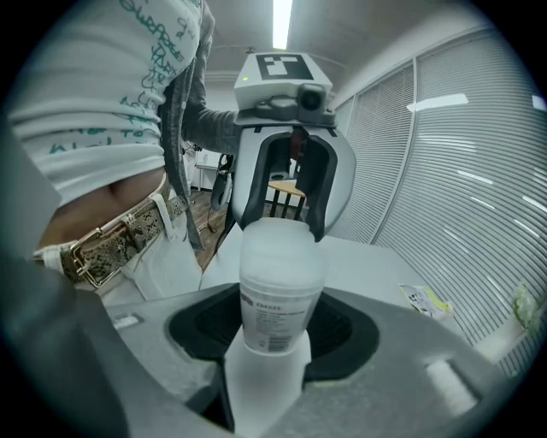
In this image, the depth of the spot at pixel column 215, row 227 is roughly 189.1 centimetres.
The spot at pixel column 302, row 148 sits 13.3 centimetres from the camera.
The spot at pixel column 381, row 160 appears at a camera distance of 94.0 centimetres.
